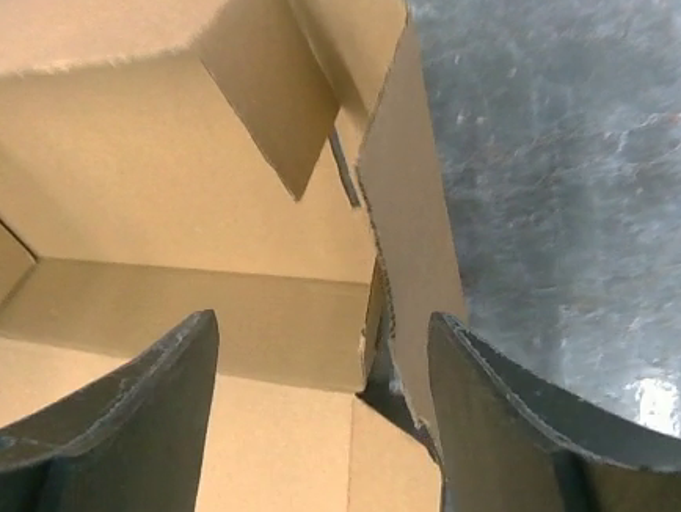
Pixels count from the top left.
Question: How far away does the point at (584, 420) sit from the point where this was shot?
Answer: Around 3.3 inches

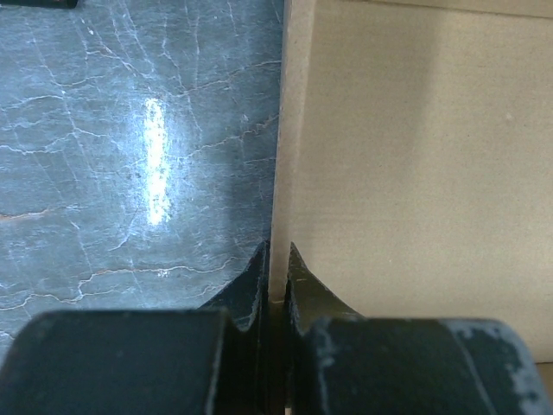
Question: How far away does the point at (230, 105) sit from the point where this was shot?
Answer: Around 5.4 inches

